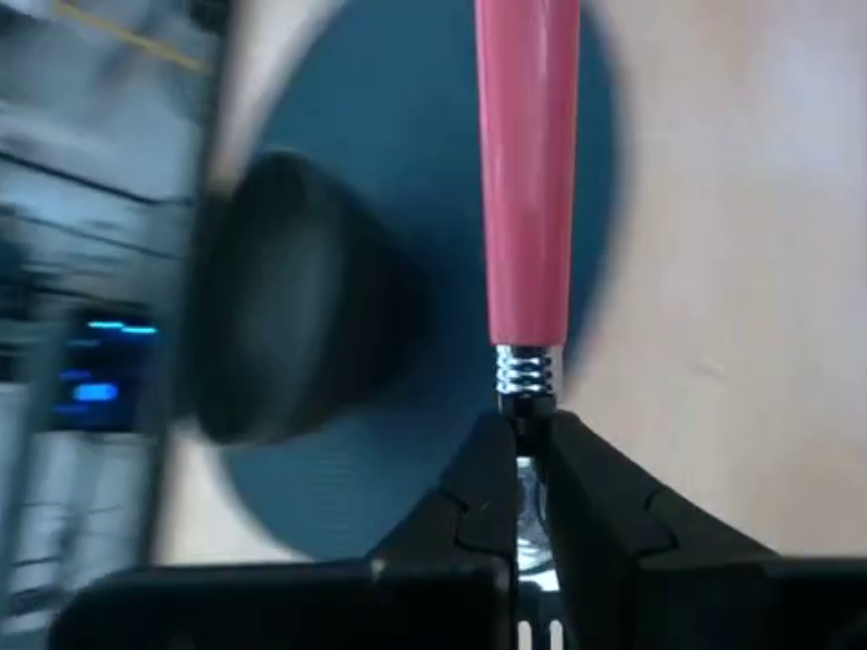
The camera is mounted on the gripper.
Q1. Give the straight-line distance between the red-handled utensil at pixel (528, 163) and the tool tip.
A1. 0.049 m

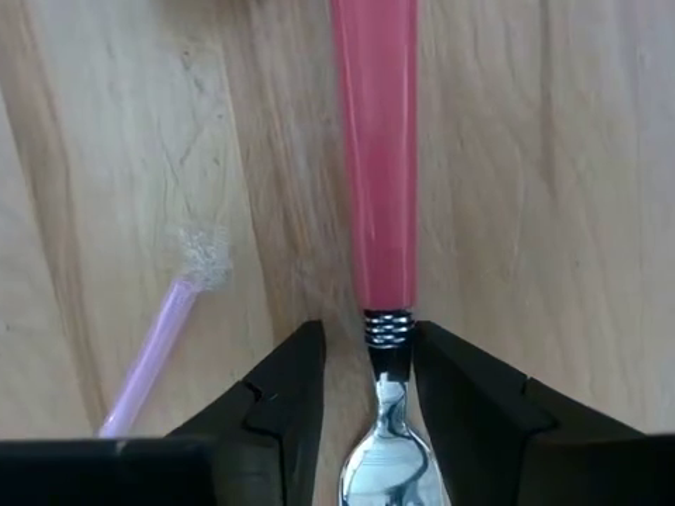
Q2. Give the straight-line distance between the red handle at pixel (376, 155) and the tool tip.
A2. 0.045 m

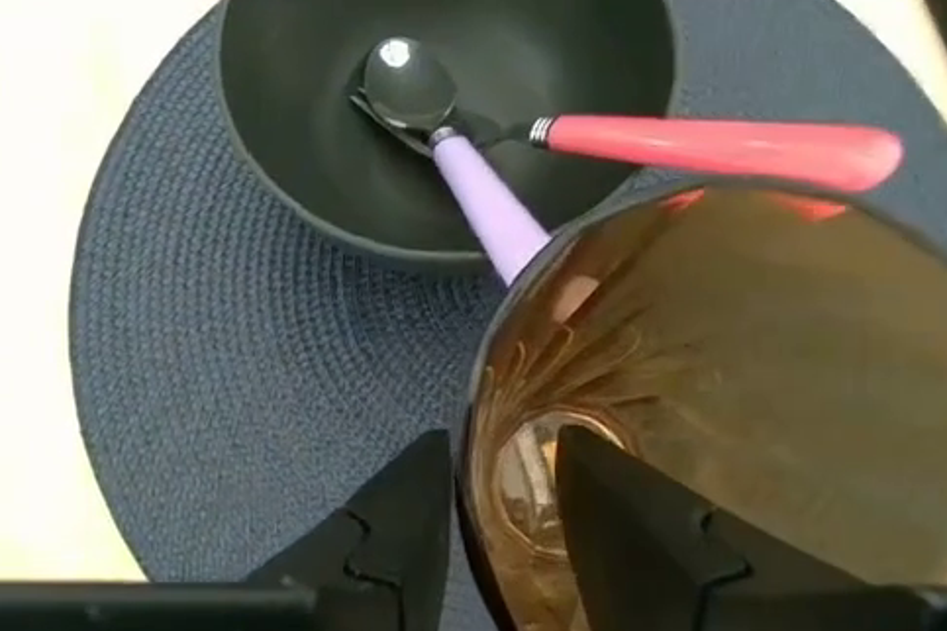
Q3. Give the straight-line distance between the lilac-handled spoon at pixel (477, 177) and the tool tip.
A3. 0.105 m

